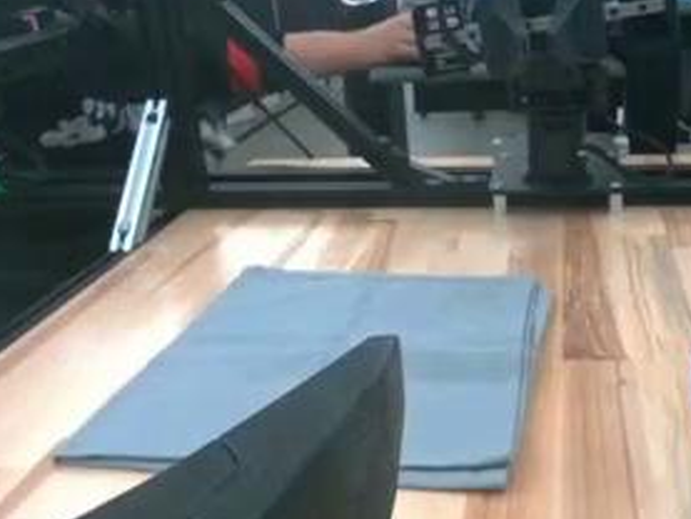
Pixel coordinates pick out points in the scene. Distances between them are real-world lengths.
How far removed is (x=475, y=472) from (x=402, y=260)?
0.918 feet

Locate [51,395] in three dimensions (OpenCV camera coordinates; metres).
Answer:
(-0.166, 0.078, 0.515)

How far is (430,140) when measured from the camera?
1.110 meters

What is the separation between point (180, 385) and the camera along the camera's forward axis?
0.503 meters

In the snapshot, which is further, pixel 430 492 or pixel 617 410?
pixel 617 410

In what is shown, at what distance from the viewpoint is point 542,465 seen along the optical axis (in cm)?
39.0

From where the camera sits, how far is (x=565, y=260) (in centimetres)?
61.6

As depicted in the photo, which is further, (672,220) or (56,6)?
(56,6)

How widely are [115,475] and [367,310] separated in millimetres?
197

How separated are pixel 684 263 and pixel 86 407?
42.0cm

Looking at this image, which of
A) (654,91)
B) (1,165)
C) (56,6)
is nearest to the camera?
(56,6)

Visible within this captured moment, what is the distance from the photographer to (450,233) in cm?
69.9

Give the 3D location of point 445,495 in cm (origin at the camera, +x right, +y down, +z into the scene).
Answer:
(4.8, 11.0, 38.2)

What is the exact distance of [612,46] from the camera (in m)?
0.559

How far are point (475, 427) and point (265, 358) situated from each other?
153 mm

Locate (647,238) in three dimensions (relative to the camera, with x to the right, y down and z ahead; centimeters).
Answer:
(25.2, -1.7, 64.3)

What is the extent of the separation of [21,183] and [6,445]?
1.584ft

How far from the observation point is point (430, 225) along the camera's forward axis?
2.352 feet

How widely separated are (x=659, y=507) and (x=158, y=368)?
31.1 cm

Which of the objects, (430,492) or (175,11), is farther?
(175,11)

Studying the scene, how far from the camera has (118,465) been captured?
0.439m

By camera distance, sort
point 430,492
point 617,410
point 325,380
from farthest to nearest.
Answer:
point 617,410 > point 430,492 > point 325,380

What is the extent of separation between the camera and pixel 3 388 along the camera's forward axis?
52.8cm
